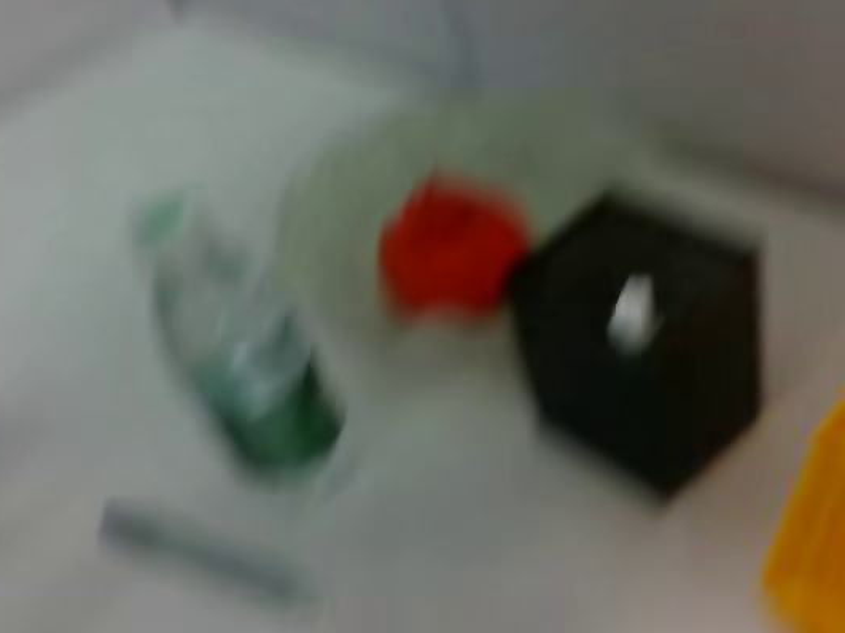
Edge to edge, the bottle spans 5 cm.
